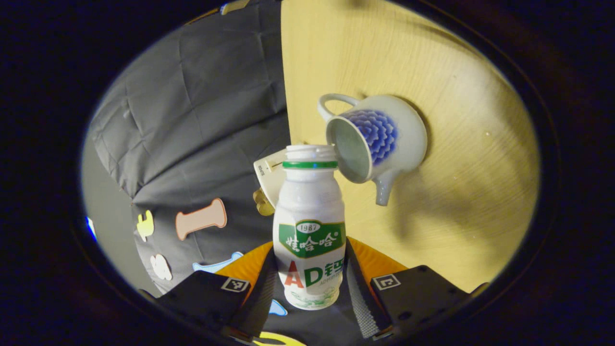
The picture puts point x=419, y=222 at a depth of 0.163 meters.
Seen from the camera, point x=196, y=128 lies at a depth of 0.453 meters.
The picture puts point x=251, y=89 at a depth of 0.500 meters.
